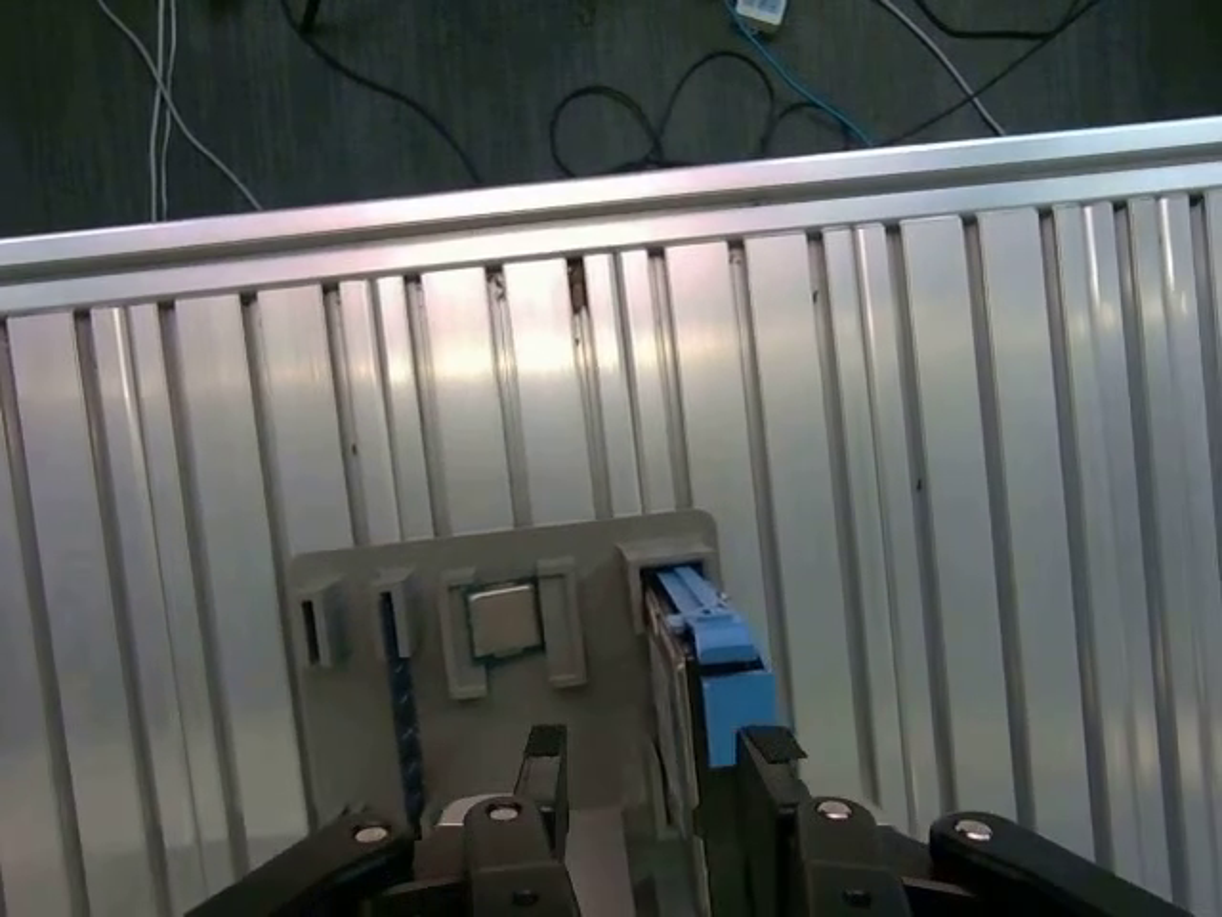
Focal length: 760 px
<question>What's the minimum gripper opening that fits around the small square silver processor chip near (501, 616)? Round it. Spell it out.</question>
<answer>three centimetres</answer>
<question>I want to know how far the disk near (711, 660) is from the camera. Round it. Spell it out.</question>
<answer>twenty-one centimetres</answer>
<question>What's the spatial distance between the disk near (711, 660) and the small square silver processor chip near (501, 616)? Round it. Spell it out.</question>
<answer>sixteen centimetres</answer>
